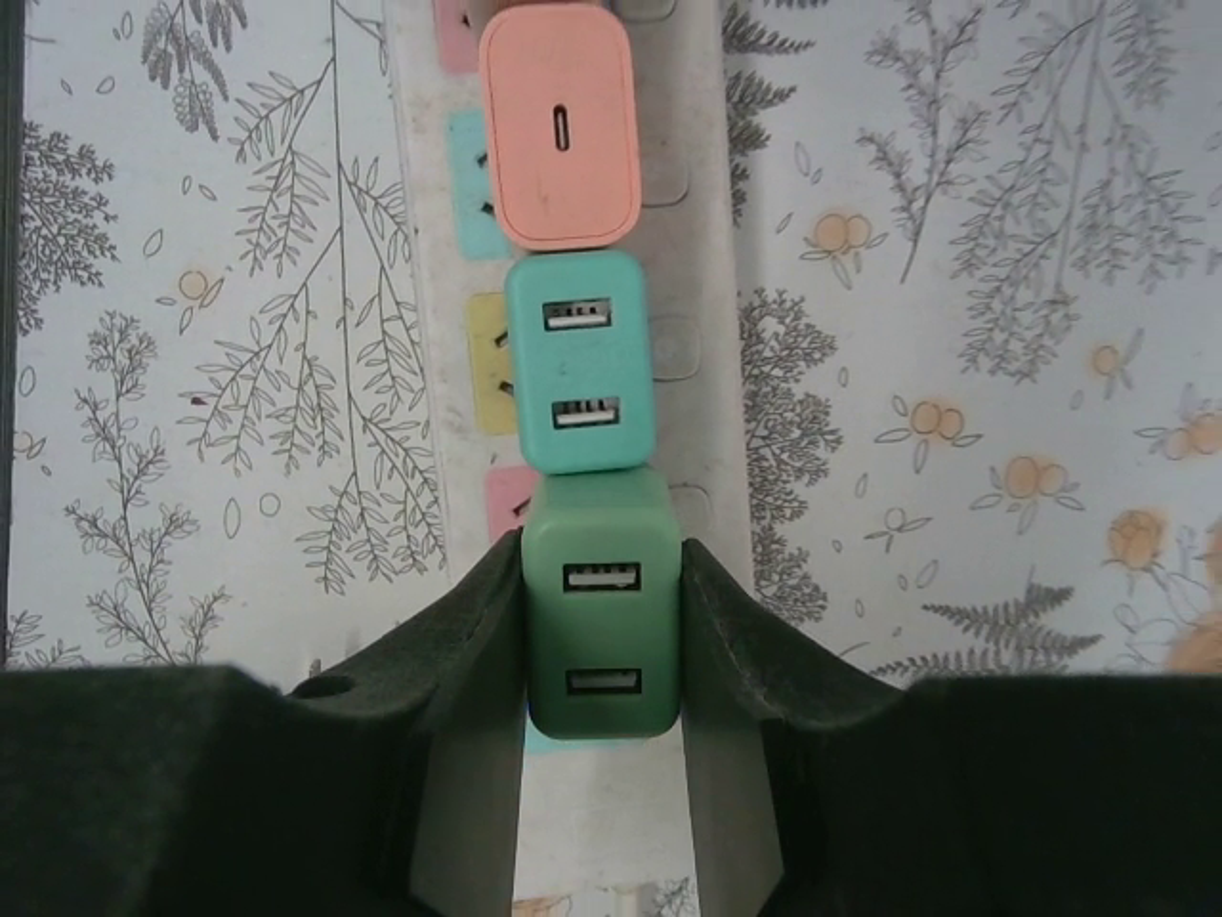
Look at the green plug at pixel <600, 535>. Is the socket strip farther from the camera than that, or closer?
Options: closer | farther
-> farther
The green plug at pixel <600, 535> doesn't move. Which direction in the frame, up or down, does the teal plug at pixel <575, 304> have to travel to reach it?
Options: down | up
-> down
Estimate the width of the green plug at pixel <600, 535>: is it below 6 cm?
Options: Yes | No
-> Yes
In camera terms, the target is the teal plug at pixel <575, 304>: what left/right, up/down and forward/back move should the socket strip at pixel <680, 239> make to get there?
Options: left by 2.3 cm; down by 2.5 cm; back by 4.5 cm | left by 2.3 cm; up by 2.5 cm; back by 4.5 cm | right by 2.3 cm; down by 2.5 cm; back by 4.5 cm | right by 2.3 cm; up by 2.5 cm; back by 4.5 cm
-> left by 2.3 cm; down by 2.5 cm; back by 4.5 cm
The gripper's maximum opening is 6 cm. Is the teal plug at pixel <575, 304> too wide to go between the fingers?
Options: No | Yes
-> No
